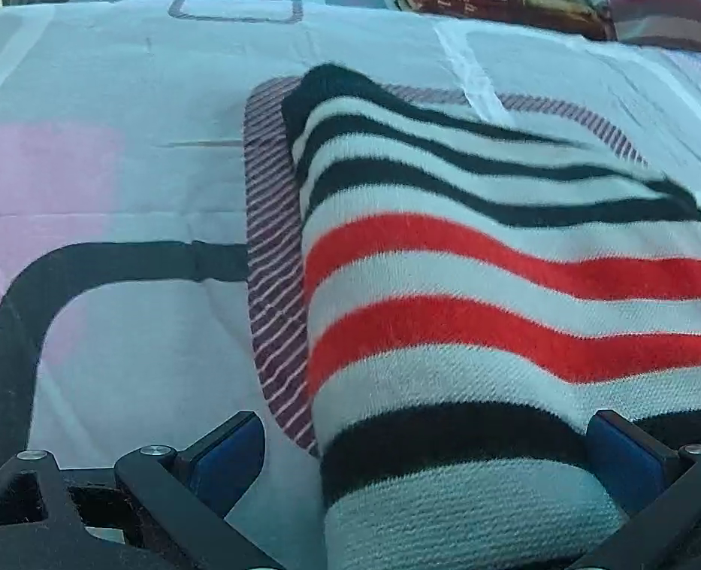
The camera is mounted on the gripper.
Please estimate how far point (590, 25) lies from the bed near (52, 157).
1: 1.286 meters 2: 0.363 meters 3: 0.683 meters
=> 1: 1.286 meters
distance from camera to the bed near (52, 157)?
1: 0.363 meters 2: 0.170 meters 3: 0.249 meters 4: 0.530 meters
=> 3: 0.249 meters
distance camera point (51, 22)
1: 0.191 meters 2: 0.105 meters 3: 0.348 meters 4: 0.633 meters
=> 3: 0.348 meters
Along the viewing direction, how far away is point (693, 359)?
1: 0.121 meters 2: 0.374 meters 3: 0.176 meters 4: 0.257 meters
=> 3: 0.176 meters
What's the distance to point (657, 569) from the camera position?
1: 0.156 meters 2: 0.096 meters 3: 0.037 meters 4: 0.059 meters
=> 4: 0.059 meters
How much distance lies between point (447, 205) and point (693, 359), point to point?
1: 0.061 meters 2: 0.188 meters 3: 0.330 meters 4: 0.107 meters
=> 4: 0.107 meters
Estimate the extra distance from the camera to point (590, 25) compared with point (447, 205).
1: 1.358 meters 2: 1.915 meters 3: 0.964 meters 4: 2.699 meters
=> 3: 0.964 meters
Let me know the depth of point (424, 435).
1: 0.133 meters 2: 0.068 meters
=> 1: 0.133 meters
